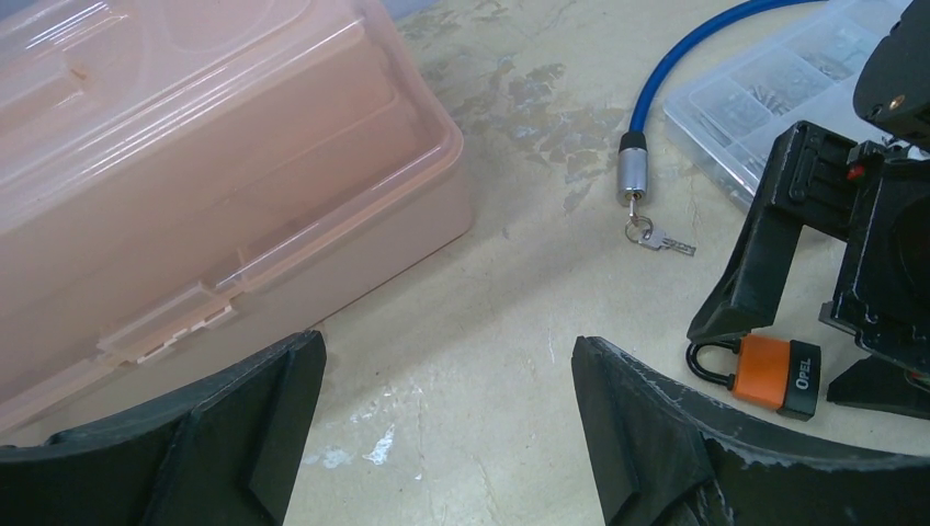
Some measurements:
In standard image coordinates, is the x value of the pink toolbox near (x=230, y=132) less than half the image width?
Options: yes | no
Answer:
yes
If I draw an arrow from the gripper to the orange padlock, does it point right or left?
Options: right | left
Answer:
right
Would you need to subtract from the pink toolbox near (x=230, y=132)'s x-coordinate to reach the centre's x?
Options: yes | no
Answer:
no
